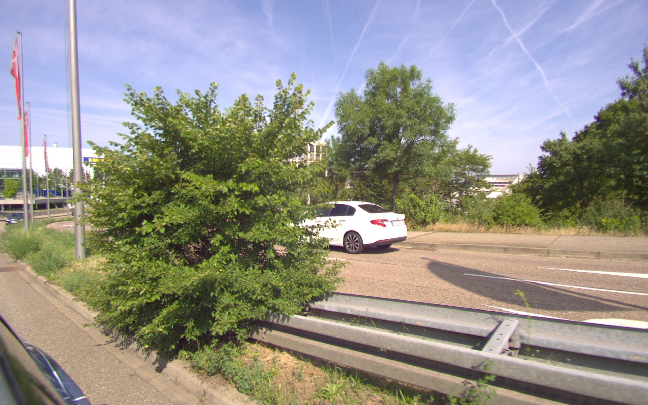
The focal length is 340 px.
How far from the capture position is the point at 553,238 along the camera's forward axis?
32.8 feet

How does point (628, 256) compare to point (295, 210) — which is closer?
point (295, 210)

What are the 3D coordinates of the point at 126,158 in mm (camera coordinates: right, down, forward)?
(-2181, -468, 3803)

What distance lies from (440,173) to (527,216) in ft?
11.8

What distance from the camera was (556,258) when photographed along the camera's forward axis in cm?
804

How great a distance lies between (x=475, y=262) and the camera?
25.7 ft

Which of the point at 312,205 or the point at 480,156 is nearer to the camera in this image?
the point at 312,205

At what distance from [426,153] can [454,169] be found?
1476mm

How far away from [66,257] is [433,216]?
30.4ft

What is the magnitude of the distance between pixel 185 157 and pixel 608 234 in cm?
1239

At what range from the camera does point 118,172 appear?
3715 millimetres

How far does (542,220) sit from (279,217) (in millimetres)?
11358

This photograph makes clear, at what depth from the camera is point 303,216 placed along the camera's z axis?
11.6ft

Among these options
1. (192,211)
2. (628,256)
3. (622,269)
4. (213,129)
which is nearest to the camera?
(213,129)

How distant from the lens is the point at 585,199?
48.4ft

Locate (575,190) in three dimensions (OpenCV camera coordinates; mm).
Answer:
(11314, -470, 14875)

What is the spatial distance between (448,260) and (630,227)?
6.74 metres

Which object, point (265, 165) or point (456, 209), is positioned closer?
point (265, 165)

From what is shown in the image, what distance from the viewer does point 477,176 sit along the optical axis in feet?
91.0

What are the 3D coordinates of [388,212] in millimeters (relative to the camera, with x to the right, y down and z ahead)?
(1834, 277, 8879)

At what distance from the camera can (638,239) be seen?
9.01 meters

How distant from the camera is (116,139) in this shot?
134 inches

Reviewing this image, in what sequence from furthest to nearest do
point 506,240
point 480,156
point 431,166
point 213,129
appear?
point 480,156 > point 431,166 > point 506,240 > point 213,129
